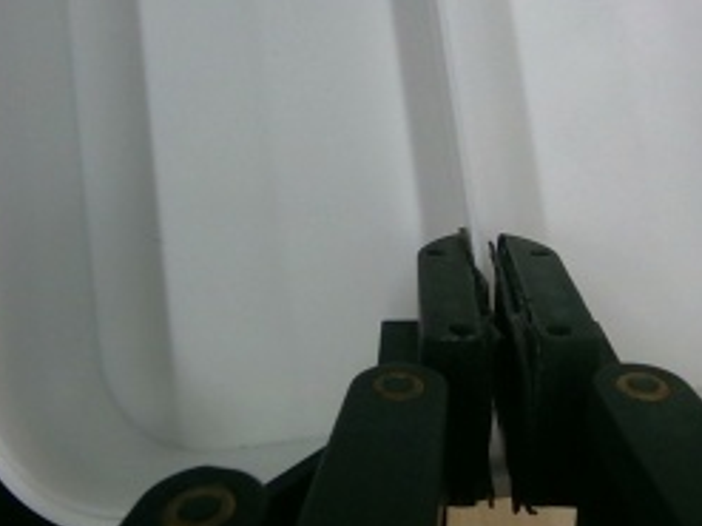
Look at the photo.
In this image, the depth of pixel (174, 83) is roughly 19.2 centimetres.
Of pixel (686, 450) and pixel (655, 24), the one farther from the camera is pixel (655, 24).
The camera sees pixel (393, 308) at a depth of 17.8 centimetres.
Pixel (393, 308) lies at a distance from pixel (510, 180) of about 5.0 centimetres.
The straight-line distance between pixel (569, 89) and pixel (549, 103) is 0.7 centimetres.
